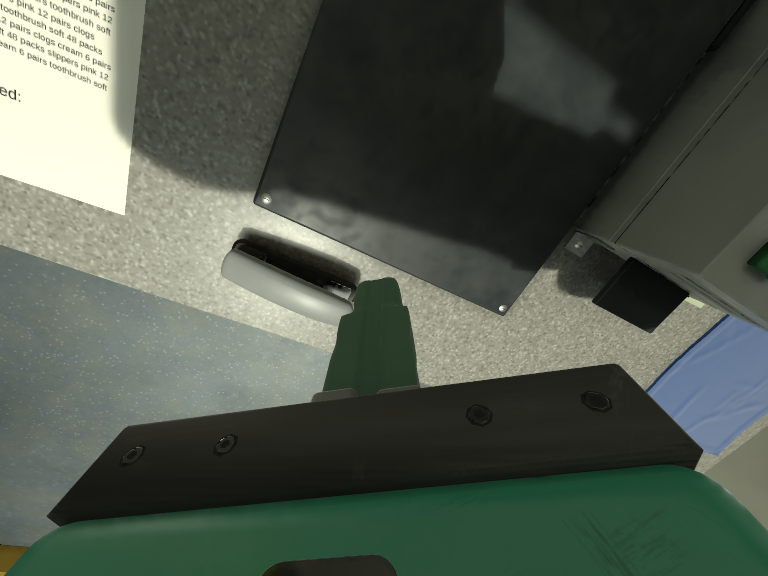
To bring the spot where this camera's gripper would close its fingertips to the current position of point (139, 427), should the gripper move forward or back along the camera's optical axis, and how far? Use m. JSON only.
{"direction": "back", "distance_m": 0.083}

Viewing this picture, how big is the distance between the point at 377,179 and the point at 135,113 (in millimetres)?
225

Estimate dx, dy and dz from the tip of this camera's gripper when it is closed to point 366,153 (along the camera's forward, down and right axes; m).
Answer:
(0.146, -0.137, -0.015)

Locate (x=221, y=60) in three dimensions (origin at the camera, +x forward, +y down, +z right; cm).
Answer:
(26.3, -19.8, -14.2)

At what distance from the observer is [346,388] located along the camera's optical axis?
85mm

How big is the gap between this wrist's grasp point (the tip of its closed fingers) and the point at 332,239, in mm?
199

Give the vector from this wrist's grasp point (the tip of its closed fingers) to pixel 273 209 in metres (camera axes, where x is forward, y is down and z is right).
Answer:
(0.158, -0.085, -0.112)

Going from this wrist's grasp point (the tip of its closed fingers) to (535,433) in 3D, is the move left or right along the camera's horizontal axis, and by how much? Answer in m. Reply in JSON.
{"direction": "right", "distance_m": 0.027}

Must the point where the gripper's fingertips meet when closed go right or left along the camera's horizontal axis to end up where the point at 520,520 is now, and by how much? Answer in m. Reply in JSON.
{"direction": "right", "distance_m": 0.020}

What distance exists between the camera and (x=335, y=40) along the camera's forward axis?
25.7 centimetres

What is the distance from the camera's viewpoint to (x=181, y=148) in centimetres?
28.8

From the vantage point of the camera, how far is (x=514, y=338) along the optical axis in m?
0.444

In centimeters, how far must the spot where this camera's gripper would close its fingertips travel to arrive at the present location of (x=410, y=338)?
5.2

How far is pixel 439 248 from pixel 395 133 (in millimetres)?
131

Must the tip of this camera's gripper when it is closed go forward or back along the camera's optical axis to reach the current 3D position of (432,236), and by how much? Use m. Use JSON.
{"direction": "forward", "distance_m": 0.193}

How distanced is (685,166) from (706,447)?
69.4 centimetres

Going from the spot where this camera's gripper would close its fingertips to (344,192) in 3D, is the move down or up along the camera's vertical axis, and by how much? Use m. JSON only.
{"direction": "up", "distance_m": 0.103}

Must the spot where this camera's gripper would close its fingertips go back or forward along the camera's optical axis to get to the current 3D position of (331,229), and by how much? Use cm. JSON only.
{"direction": "forward", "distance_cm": 17.5}

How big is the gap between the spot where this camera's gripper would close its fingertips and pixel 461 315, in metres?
0.285

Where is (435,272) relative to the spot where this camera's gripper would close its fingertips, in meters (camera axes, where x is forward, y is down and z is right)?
(0.214, -0.023, 0.064)
